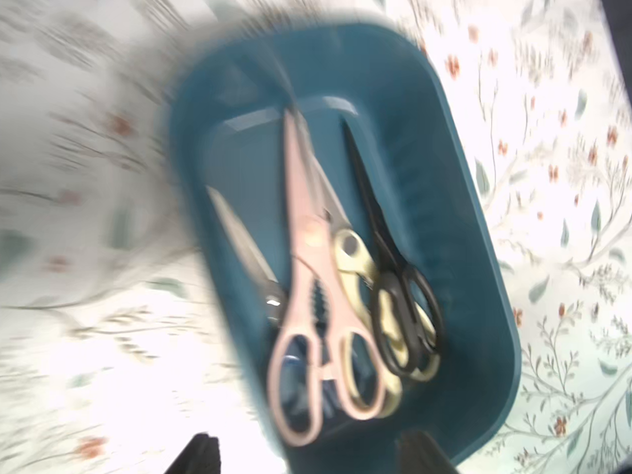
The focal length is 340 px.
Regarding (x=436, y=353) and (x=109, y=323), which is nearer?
(x=109, y=323)

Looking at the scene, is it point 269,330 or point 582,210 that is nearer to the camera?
point 269,330

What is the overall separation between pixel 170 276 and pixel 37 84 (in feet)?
0.43

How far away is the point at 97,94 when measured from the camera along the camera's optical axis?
8.17 inches

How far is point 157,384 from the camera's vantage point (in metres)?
0.20

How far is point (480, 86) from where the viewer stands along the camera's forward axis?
30.6 centimetres

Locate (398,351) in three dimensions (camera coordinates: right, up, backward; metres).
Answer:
(0.058, -0.076, -0.237)

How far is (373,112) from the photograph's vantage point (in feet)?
0.83

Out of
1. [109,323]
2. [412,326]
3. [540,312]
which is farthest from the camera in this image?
[540,312]

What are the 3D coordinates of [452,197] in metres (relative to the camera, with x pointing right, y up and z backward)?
(0.086, 0.023, -0.218)

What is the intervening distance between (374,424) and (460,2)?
13.02 inches

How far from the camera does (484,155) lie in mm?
300

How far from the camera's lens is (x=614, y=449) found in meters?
0.32

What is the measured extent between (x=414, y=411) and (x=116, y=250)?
0.21 metres

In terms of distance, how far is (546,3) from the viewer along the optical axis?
34.3 cm

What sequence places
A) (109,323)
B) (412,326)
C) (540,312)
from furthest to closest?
(540,312) → (412,326) → (109,323)

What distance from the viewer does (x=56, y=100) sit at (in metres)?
0.20

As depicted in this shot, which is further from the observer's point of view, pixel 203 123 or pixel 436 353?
pixel 436 353

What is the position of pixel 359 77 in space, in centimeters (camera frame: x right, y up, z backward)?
(3.0, 10.3, -24.1)

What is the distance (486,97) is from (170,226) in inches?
11.07

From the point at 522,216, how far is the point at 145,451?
340 mm

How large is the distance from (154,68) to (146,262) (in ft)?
0.39

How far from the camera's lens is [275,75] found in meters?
0.21
